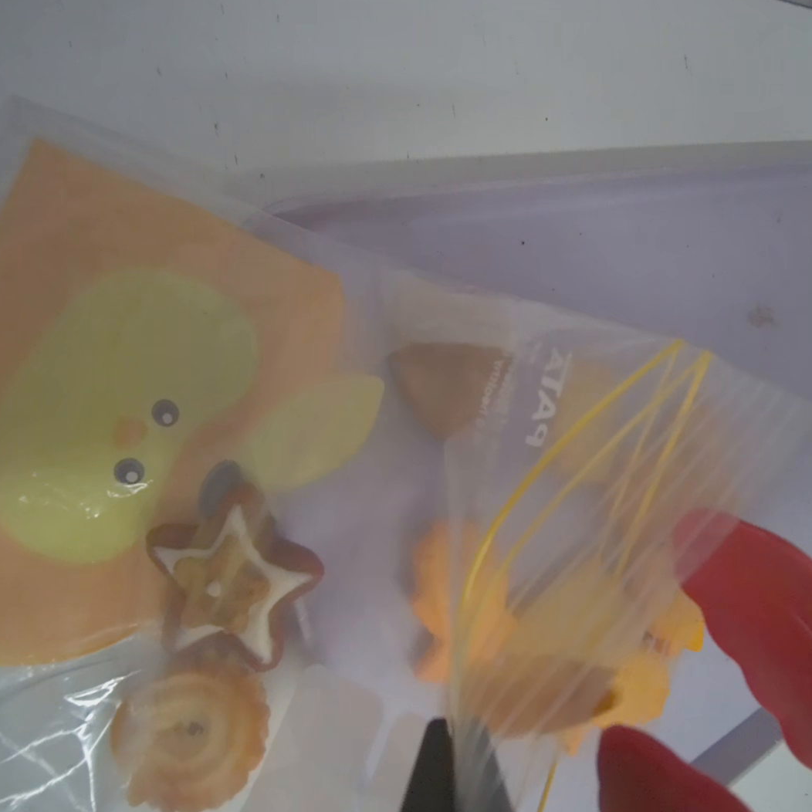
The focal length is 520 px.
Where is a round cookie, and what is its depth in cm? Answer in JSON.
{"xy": [193, 741], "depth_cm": 15.2}
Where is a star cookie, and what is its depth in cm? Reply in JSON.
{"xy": [231, 583], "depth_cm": 15.1}
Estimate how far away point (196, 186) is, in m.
0.17
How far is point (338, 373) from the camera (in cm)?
16.9
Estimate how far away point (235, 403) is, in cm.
15.8
